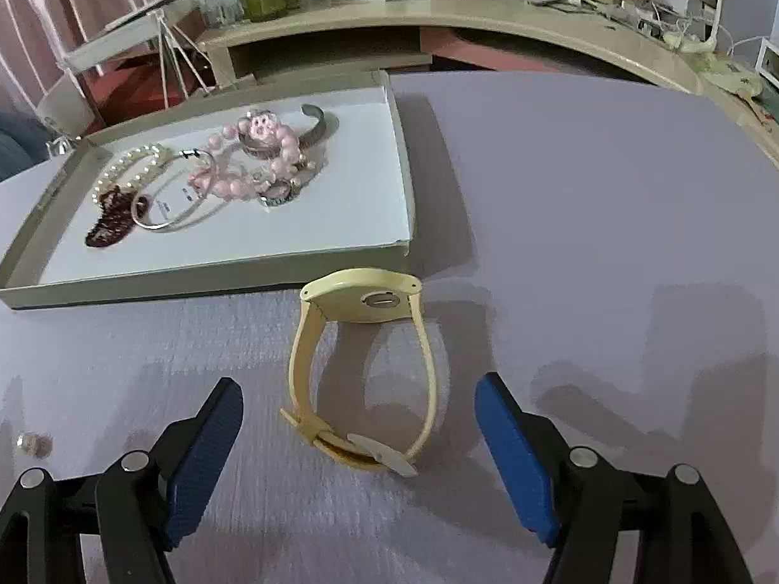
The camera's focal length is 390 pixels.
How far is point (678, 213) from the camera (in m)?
0.194
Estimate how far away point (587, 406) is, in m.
0.138
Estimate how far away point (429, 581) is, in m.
0.107
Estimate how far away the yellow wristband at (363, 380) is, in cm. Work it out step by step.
Real size ≈ 7.1 cm
Opposite edges: (349, 465), (382, 270)
Apparent size = sqrt((382 - 349)^2 + (465 - 270)^2) = 198 px
Depth = focal length * real size / apparent size = 390 * 7.1 / 198 = 14.0 cm
